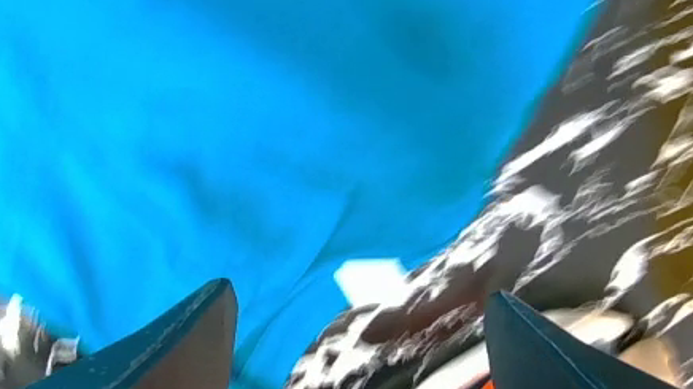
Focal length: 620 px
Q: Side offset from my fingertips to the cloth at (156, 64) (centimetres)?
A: Left 6.4 centimeters.
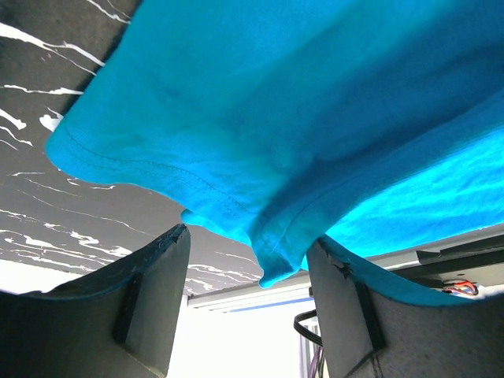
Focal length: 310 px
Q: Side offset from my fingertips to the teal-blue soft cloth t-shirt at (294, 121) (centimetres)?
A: Right 1.6 centimeters.
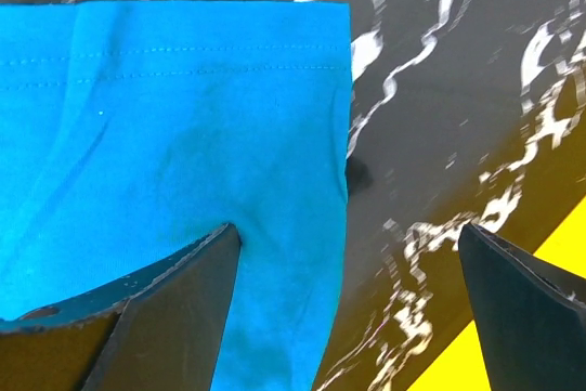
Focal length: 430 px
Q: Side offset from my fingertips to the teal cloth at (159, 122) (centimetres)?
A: Left 5.7 centimeters.
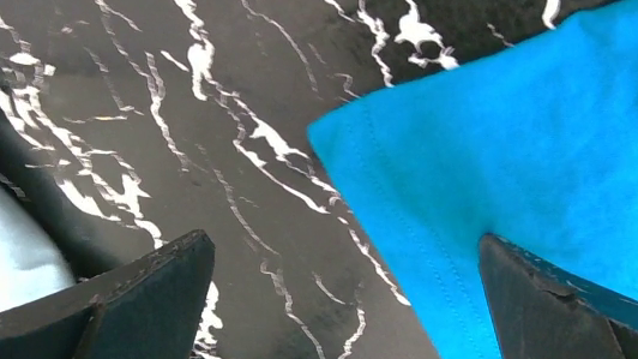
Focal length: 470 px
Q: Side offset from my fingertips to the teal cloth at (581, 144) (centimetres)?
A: Right 6.4 centimeters.
